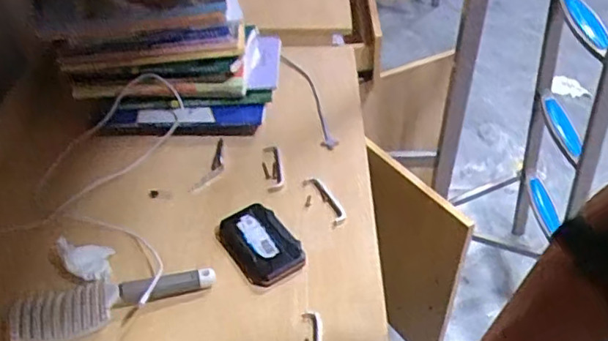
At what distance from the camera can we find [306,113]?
1.001 meters

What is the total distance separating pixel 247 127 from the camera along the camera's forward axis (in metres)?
0.950

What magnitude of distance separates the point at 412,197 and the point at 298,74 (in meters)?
0.323

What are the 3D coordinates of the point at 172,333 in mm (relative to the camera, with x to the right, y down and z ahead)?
(-154, 191, 677)

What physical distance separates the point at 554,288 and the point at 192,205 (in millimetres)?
565

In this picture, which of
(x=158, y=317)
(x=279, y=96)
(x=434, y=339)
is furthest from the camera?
(x=434, y=339)

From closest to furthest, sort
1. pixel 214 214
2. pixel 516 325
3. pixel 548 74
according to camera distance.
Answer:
pixel 516 325 < pixel 214 214 < pixel 548 74

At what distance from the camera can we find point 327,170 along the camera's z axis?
3.026ft

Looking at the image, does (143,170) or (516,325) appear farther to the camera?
(143,170)

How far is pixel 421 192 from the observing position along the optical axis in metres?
1.105

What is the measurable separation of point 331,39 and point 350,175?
382 millimetres

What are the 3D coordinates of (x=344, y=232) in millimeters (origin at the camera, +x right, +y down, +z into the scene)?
(55, 84, 786)

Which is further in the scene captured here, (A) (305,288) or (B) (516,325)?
(A) (305,288)

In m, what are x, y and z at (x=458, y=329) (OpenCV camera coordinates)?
(0.388, 0.401, 1.454)

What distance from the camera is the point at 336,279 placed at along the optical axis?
2.374ft

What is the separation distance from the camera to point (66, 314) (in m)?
0.688

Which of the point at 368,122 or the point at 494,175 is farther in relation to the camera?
the point at 494,175

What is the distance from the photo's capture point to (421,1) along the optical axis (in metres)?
2.386

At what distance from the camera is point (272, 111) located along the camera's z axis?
97.4 cm

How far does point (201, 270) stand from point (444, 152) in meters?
0.765

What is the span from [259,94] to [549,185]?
110.5 centimetres

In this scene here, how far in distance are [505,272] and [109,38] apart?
1153 millimetres

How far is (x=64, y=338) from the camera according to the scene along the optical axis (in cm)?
66.6
